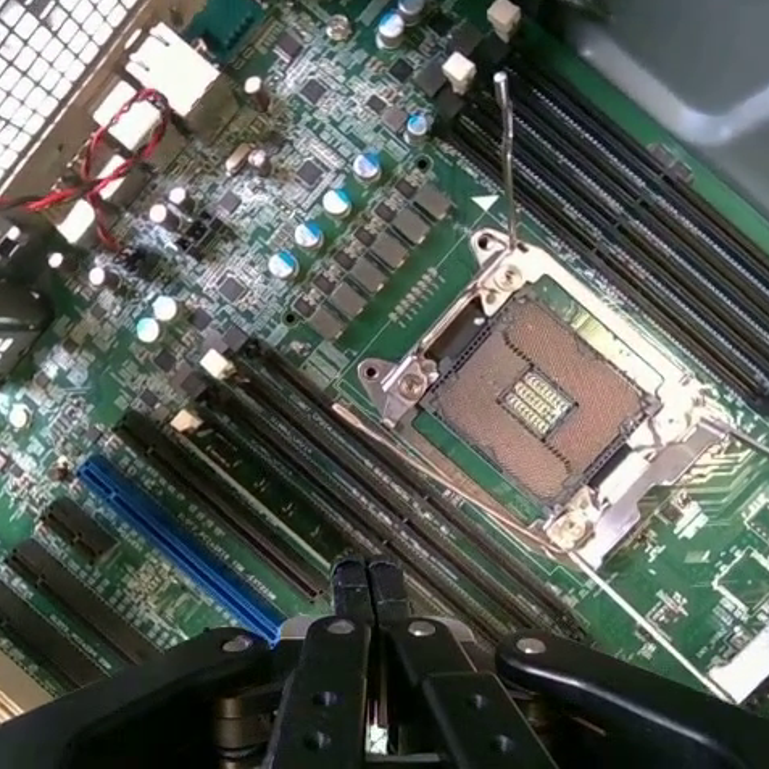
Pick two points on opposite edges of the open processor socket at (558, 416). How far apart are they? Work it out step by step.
True span ≈ 8.4 cm
Opposite edges: (443, 316), (645, 492)
Span in pixels = √((645 - 443)² + (492 - 316)²) = 268 px
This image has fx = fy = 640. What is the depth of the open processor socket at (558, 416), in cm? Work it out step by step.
Distance from the camera = focal length × true span / span in pixels = 640 × 8.4 / 268 = 20.1 cm
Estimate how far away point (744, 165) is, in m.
0.188
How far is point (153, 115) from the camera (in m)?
0.185
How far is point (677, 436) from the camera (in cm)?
19.8
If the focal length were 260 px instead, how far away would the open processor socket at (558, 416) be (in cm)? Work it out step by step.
Distance from the camera = focal length × true span / span in pixels = 260 × 8.4 / 268 = 8.1 cm
